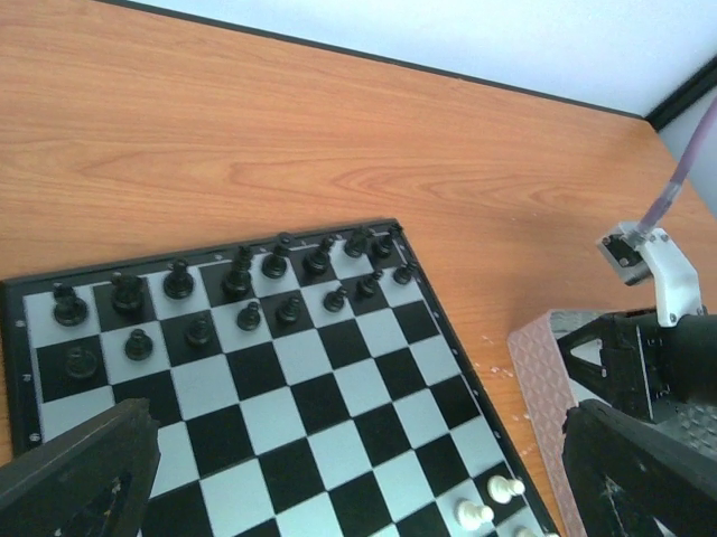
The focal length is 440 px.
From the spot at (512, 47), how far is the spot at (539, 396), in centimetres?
roughly 46 cm
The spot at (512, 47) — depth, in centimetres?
roughly 58 cm
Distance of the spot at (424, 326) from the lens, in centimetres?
roughly 33 cm
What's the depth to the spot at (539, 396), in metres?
roughly 0.34 m
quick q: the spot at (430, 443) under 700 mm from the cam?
yep
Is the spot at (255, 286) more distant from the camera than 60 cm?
nope
